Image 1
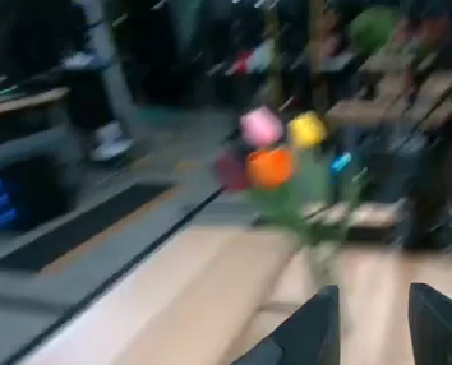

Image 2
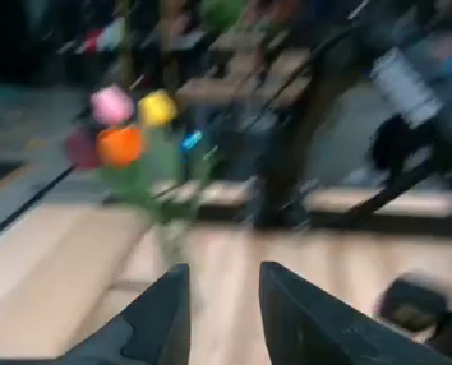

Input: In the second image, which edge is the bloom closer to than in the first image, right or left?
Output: left
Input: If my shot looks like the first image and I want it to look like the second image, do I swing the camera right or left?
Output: right
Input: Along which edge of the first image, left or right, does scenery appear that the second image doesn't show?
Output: left
